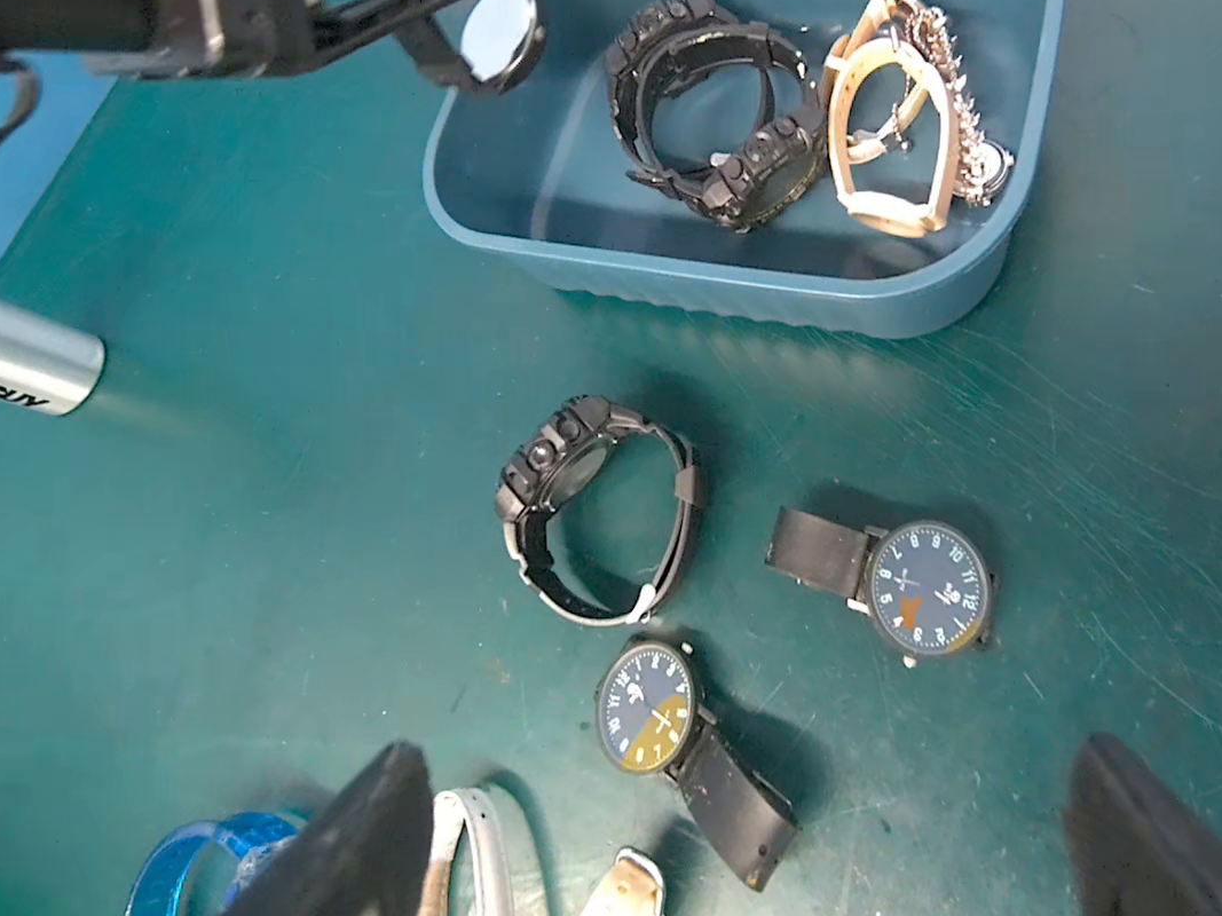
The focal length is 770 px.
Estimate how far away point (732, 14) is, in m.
0.33
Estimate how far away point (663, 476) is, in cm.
31.3
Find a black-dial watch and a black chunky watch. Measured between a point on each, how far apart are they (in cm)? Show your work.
Black-dial watch: pixel (649, 716), depth ≈ 26.9 cm
Black chunky watch: pixel (558, 463), depth ≈ 27.6 cm
Difference in the image plane ≈ 8.8 cm
Depth difference = 27.6 - 26.9 = 0.7 cm
Straight-line distance = sqrt(difference in the image plane^2 + depth difference^2) = sqrt(8.8^2 + 0.7^2) = 8.8 cm
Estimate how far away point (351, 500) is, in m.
0.36
